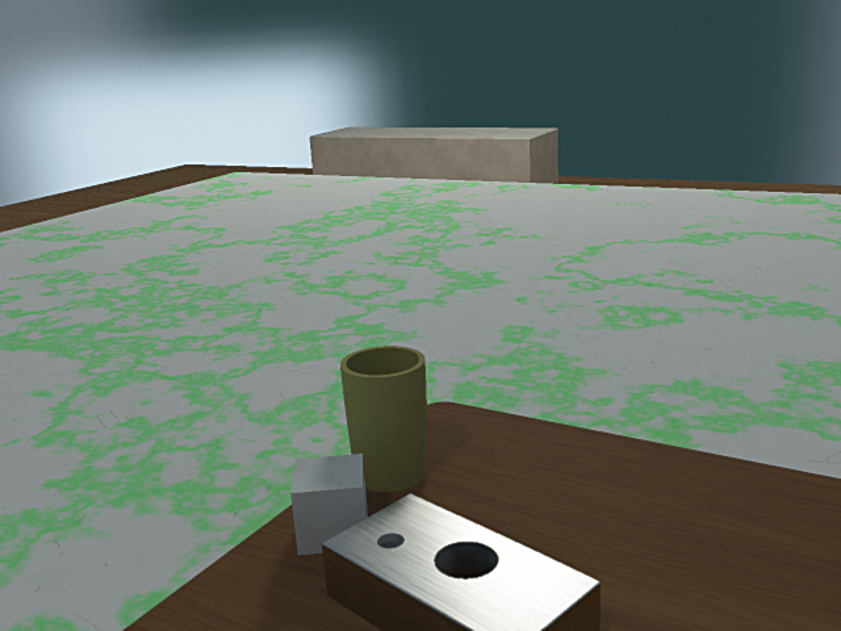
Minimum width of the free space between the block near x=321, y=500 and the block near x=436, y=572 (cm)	1.2
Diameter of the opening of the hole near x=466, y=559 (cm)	2.5
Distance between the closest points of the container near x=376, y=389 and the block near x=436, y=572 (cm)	4.5
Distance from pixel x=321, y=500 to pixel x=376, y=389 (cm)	6.1
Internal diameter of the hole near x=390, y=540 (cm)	1.1
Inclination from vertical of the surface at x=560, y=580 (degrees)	90
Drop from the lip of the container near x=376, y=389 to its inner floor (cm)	5.9
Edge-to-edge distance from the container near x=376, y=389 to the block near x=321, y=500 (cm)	1.8
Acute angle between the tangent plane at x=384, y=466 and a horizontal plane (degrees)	87
